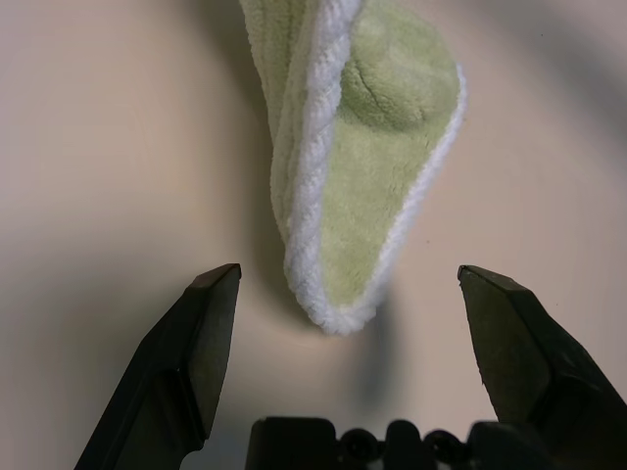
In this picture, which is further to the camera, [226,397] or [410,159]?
[410,159]

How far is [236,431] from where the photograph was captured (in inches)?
4.58

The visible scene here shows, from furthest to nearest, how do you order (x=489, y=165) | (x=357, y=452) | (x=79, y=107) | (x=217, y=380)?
(x=489, y=165), (x=79, y=107), (x=217, y=380), (x=357, y=452)

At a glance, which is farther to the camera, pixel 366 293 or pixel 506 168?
pixel 506 168

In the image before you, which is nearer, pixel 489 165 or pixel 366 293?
pixel 366 293

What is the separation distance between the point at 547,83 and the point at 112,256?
0.954 feet

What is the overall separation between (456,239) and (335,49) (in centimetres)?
10.9

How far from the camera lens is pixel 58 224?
0.120m

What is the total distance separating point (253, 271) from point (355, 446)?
3.23 inches

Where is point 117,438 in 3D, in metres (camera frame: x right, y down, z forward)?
(-0.030, 0.031, 0.060)

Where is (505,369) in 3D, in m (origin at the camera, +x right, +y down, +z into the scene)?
(0.045, 0.031, 0.090)

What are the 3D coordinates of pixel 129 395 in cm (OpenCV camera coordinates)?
(-3.1, 2.7, 6.7)

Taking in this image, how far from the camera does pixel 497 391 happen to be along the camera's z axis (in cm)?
9.3

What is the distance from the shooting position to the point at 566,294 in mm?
186

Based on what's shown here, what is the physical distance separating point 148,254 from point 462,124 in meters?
0.177

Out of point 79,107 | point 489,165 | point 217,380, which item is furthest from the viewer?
point 489,165

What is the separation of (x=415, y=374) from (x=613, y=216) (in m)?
0.173

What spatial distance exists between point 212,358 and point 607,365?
18.2 cm

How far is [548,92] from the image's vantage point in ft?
0.858

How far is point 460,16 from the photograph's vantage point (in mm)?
265

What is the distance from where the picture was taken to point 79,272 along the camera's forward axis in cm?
11.7

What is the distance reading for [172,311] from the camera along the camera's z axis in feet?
0.284

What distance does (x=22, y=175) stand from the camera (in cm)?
12.2
